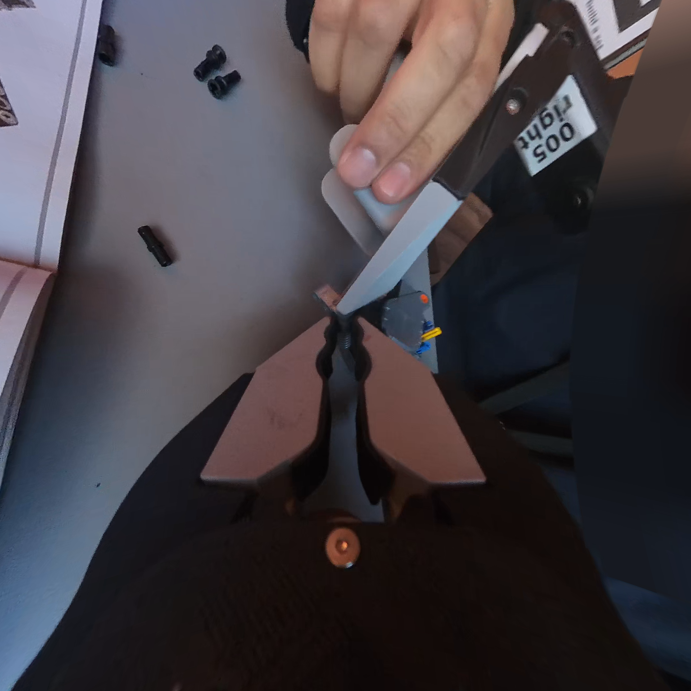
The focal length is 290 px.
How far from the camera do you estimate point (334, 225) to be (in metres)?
0.194

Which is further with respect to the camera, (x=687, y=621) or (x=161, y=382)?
(x=687, y=621)

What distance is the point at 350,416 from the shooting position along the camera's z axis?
0.555 ft

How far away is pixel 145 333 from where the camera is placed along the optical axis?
11.2 cm

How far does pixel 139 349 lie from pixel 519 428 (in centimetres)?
27.6

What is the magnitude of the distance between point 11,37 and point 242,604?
189 millimetres

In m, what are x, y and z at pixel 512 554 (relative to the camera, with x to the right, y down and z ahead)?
(0.030, 0.037, 0.052)

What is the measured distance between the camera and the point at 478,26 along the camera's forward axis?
103mm

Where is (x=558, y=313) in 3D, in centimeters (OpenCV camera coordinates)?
(17.3, -2.6, 23.6)

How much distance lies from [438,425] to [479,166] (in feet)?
0.321

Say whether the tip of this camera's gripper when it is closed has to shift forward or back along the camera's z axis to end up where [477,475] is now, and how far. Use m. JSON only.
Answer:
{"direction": "back", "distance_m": 0.087}

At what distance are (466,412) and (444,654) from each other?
0.052 m

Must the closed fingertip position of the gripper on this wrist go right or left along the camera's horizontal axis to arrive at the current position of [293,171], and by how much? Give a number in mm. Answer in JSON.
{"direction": "left", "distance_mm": 32}

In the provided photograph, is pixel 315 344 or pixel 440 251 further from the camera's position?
pixel 440 251

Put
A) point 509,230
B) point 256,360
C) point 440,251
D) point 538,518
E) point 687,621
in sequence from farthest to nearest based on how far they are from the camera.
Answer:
point 440,251
point 509,230
point 687,621
point 256,360
point 538,518

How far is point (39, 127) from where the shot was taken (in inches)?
4.01

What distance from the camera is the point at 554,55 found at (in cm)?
10.8

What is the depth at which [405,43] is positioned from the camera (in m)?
0.119

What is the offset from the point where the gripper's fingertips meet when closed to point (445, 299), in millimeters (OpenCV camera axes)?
(108, -35, 161)

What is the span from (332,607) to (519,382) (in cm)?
26.1

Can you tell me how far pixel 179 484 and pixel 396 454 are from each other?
0.049 meters

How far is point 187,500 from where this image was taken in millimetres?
60

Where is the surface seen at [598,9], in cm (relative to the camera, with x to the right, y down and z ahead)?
(50.7, -67.2, 58.1)

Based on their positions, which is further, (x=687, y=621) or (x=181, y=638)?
(x=687, y=621)

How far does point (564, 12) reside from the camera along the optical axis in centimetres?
13.2

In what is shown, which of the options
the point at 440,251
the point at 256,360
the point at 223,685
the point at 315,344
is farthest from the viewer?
the point at 440,251

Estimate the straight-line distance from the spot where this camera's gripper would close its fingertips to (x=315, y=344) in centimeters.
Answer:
4.7
